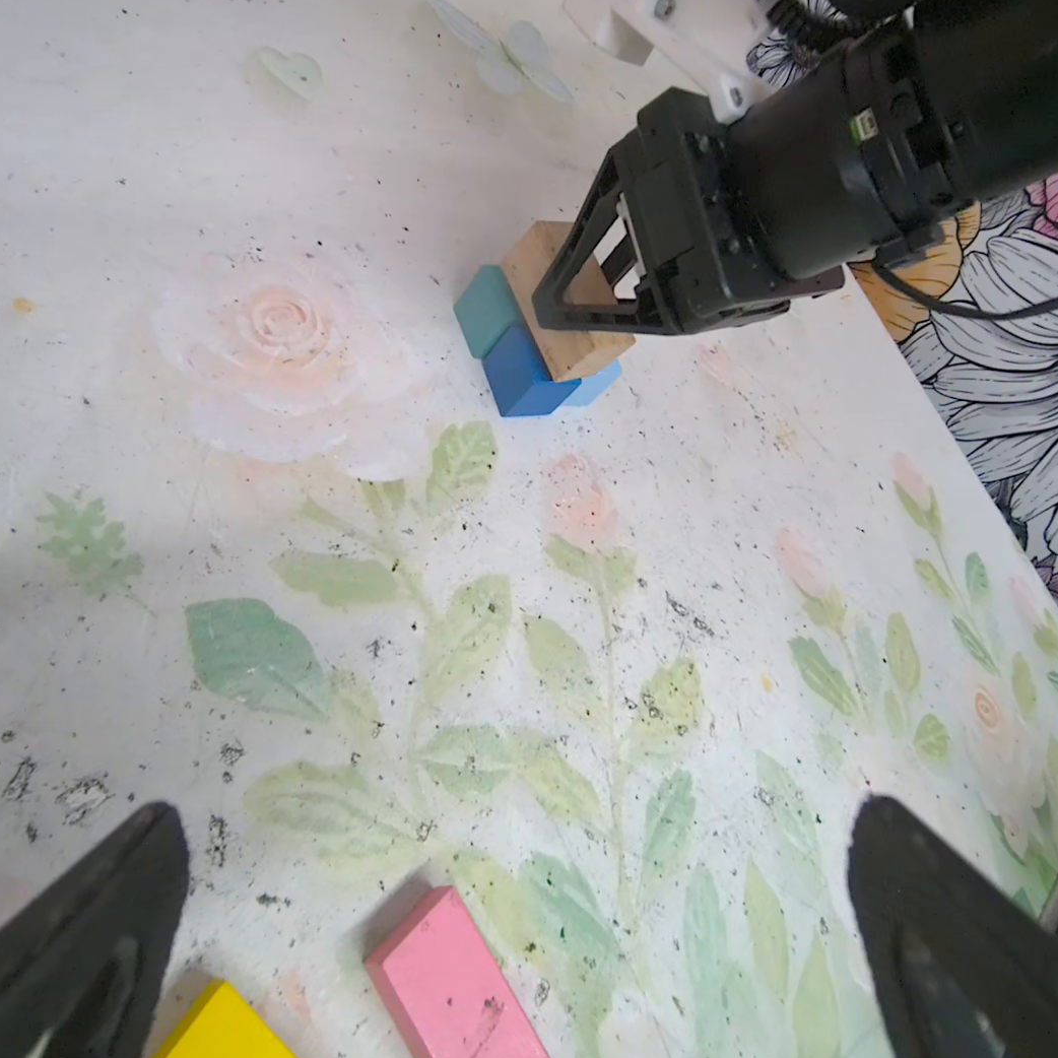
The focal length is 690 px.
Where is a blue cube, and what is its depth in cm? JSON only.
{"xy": [530, 393], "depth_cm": 31.3}
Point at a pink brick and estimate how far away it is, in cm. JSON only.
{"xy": [469, 1037], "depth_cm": 19.3}
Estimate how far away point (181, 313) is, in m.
0.263
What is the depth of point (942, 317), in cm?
67.4
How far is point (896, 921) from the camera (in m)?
0.086
